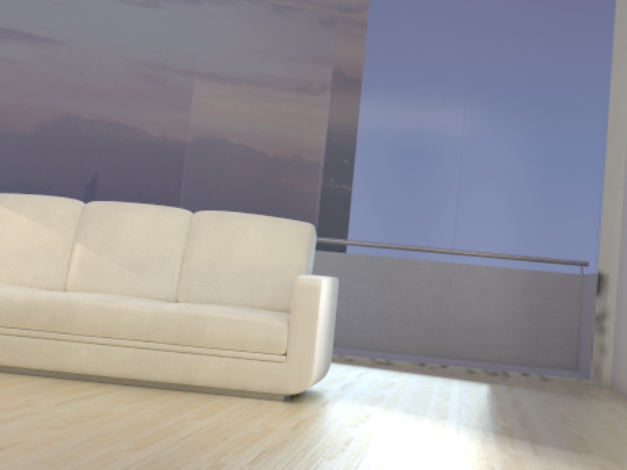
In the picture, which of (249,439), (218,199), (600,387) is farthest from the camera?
(218,199)

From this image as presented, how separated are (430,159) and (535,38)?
115 centimetres

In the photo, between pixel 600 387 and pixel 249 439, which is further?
pixel 600 387

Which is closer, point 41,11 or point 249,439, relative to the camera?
point 249,439

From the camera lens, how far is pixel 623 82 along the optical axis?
8.40 m

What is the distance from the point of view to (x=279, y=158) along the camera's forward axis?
28.6 ft

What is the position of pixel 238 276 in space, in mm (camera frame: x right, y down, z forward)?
(-371, 203, 6063)

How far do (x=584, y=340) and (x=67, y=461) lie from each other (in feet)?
18.4

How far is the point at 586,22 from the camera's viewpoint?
334 inches

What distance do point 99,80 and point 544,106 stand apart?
277 inches

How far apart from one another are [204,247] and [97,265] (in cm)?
55

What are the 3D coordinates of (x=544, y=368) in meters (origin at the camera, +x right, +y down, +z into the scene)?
(1.60, 0.92, 8.42)

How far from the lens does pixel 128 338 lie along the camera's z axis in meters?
5.55

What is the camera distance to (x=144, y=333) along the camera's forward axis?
5.54m

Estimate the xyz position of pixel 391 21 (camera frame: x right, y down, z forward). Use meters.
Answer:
(0.56, -1.56, 8.66)

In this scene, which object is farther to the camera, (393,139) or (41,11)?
(41,11)

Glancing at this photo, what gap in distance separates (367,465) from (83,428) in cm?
96

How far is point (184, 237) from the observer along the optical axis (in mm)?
6207

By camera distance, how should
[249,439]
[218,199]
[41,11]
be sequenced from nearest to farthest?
[249,439] < [218,199] < [41,11]

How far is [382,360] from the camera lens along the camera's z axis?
8527 millimetres

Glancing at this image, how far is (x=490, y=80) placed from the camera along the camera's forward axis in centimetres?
856

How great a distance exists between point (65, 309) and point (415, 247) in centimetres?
353

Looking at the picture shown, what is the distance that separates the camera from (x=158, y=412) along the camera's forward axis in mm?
4686
